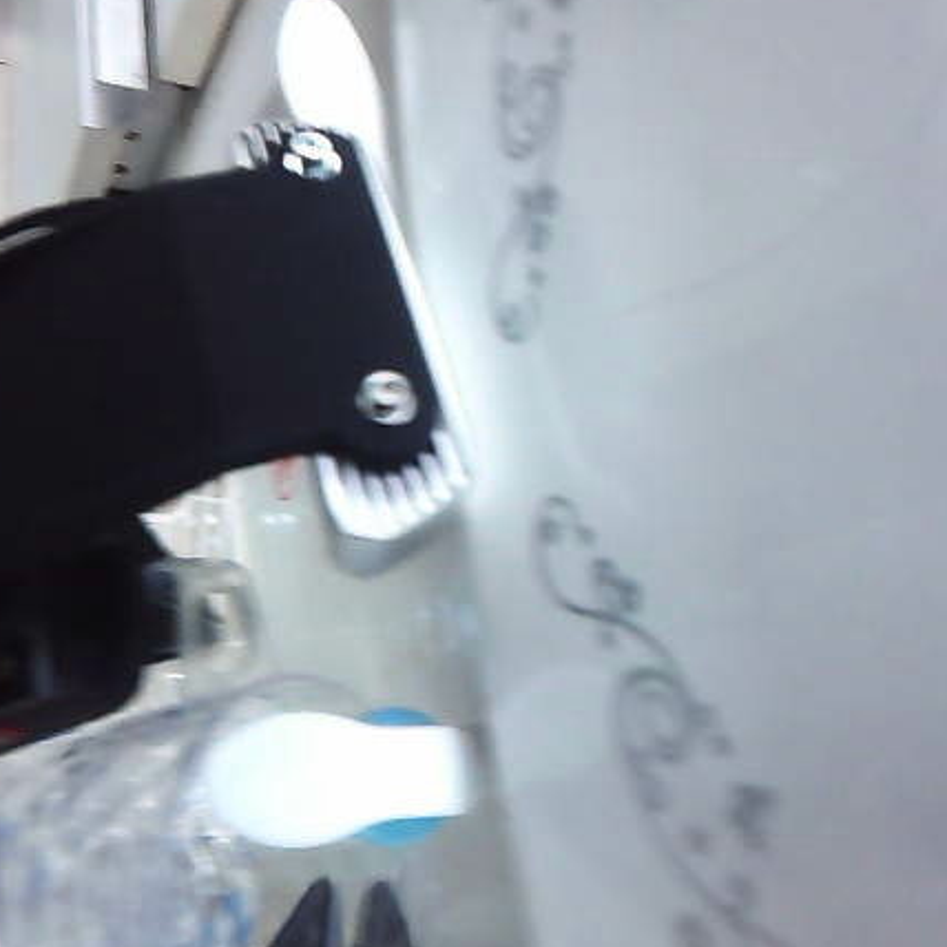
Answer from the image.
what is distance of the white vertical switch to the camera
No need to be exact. 16 cm
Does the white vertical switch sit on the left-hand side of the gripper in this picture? yes
